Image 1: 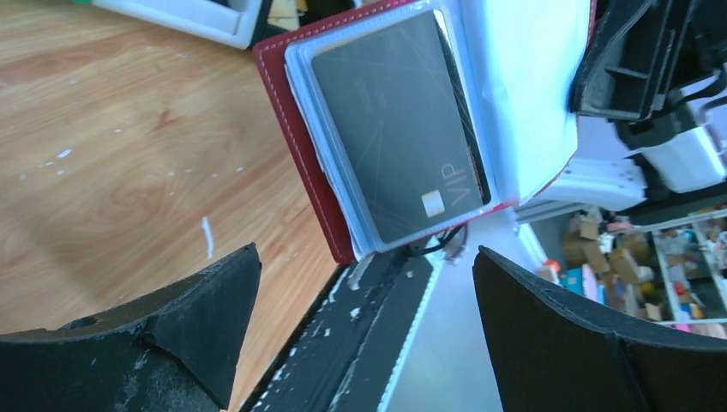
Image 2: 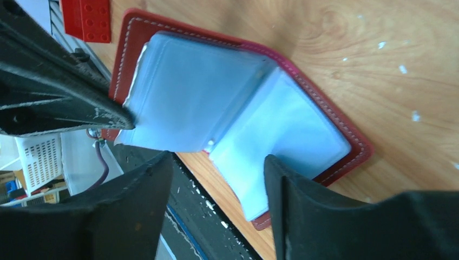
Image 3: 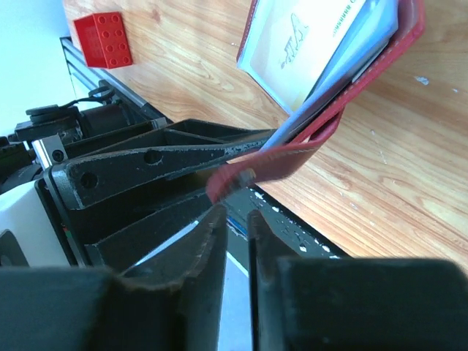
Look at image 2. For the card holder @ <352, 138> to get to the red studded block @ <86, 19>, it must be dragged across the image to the left.
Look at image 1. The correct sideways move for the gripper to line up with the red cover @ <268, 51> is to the left.
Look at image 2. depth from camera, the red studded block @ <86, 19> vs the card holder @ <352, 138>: farther
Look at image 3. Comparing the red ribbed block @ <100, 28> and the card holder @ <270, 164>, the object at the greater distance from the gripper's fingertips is the red ribbed block.
